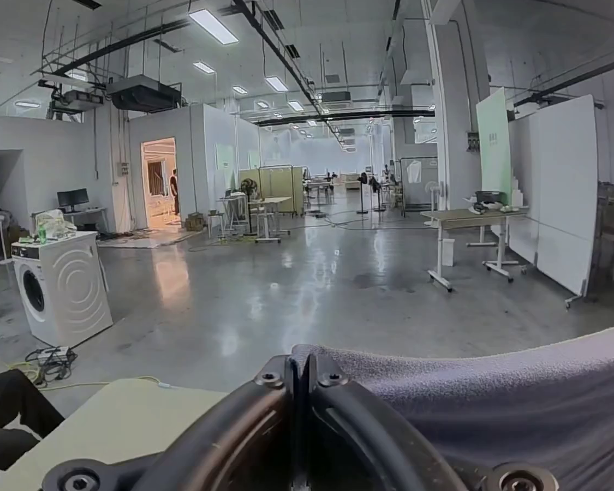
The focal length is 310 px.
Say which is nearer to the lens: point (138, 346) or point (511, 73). point (138, 346)
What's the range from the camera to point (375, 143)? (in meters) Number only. 6.70
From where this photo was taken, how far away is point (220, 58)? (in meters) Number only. 6.29
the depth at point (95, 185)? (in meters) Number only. 6.14
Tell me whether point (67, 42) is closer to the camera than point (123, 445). Nope
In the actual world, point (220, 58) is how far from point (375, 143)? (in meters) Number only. 4.21
